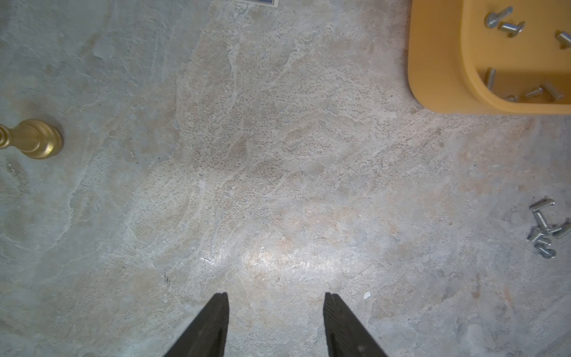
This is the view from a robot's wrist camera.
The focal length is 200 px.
Operator question: is the screw located at (x=492, y=19) on the right of the gripper? Yes or no?
Answer:
Yes.
Along the direction of approach, how far does the screw located at (x=492, y=19) lie ahead of the tips? Say it as you would aloud.
Answer:
Sixteen centimetres.
From the hand camera, give the screw located at (x=492, y=19)'s vertical offset from the gripper centerline. Say it as you would aloud.
Answer:
Up by thirteen centimetres.
